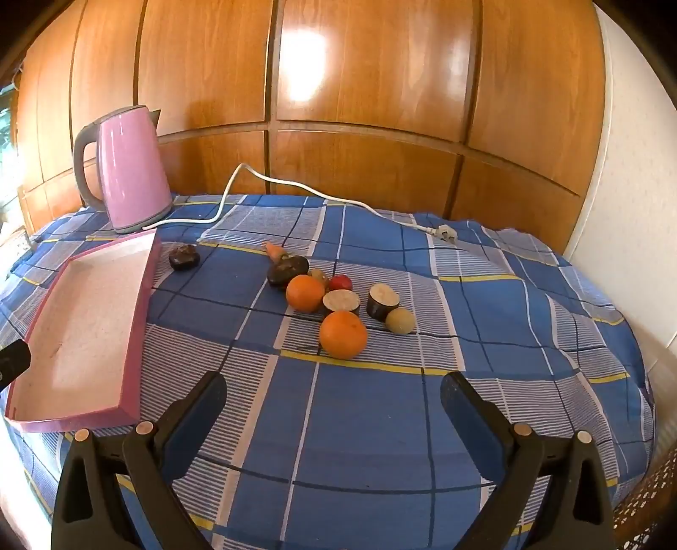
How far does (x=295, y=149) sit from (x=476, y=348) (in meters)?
0.464

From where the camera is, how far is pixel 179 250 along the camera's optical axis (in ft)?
0.953

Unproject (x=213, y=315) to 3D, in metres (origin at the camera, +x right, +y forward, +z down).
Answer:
(-0.120, 0.243, 0.021)

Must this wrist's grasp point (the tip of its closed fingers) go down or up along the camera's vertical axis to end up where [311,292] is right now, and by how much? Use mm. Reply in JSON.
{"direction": "up", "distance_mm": 39}

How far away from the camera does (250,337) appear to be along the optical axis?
0.229 meters

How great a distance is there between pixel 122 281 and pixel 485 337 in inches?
17.65

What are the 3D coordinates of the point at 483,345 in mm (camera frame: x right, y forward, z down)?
(161, 240, 54)

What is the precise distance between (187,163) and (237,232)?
0.304 m

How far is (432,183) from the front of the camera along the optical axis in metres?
0.465

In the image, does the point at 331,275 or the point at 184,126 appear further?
the point at 184,126

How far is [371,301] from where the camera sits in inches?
10.09

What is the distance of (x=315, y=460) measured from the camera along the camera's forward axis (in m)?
0.147

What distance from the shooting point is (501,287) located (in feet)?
0.969

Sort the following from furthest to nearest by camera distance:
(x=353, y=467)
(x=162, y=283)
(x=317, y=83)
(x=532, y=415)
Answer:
1. (x=317, y=83)
2. (x=162, y=283)
3. (x=532, y=415)
4. (x=353, y=467)

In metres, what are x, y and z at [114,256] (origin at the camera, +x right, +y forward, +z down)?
(-0.341, 0.299, -0.061)

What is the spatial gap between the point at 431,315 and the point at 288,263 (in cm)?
16.6

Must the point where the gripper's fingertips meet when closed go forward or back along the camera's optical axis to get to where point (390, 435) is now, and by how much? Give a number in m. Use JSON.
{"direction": "forward", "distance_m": 0.036}

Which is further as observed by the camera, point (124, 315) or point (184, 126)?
point (184, 126)

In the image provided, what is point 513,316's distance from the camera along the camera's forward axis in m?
0.278

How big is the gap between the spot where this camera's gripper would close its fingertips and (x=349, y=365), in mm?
90

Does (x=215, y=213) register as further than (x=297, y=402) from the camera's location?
Yes

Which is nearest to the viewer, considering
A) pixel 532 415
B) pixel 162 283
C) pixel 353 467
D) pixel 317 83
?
pixel 353 467

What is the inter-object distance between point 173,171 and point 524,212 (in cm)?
83.3

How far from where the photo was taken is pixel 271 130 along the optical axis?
1.434ft

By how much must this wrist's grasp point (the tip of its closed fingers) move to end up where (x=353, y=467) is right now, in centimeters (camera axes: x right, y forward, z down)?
(1.2, 1.5, 7.7)

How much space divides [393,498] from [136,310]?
0.851 feet

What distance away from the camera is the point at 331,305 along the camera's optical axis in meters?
0.237
